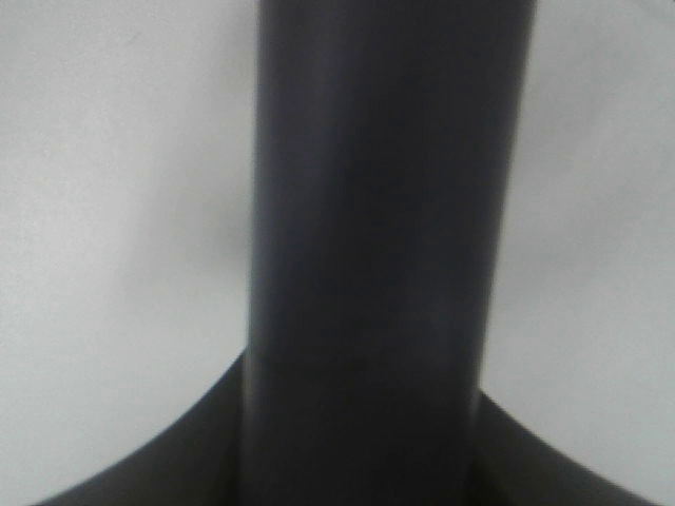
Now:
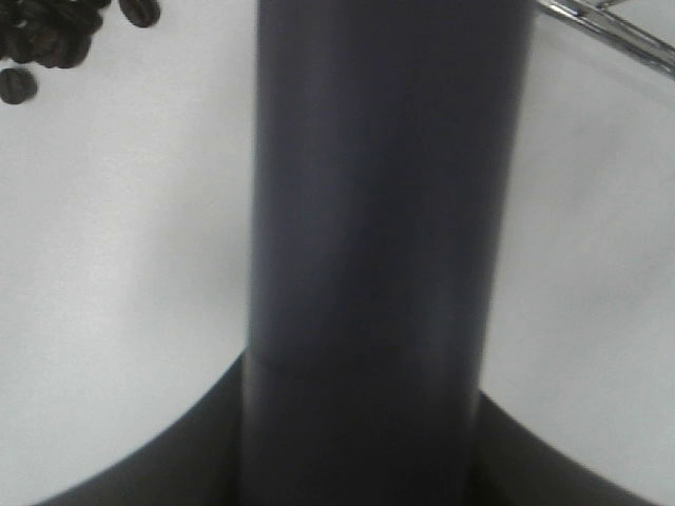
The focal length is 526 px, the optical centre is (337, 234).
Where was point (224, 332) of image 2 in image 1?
[147, 184]
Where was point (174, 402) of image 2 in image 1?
[97, 253]
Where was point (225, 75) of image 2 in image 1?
out of view
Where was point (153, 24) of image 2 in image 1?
out of view
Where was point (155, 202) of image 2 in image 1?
[76, 41]
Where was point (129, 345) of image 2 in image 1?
[50, 190]
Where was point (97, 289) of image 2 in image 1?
[17, 129]
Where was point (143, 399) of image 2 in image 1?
[65, 247]
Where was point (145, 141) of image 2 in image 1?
out of view
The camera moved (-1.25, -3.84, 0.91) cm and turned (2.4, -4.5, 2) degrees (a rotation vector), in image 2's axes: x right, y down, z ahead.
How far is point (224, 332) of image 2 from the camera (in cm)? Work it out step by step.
In image 1: (147, 184)
Lens distortion: small
With the camera's turn undone = (147, 184) rotated by (-2.4, 4.5, -2) degrees = (192, 213)
Parallax in y = 213 - 332 = -119 px
Pixels from centre = 213 - 234 = -21 px
Depth = (focal length * move down - pixels from centre * move ahead) / parallax = (526 * (-3.84) - (-21) * 0.91) / (-119) = (-2019.84 - (-19.11)) / (-119) = -2000.73 / (-119) = 16.8 cm
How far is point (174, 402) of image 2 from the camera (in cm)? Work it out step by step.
In image 1: (97, 253)
Lens distortion: small
With the camera's turn undone = (97, 253) rotated by (-2.4, 4.5, -2) degrees = (146, 282)
Parallax in y = 282 - 402 = -120 px
Pixels from centre = 282 - 234 = 48 px
Depth = (focal length * move down - pixels from centre * move ahead) / parallax = (526 * (-3.84) - 48 * 0.91) / (-120) = (-2019.84 - 43.68) / (-120) = -2063.52 / (-120) = 17.2 cm
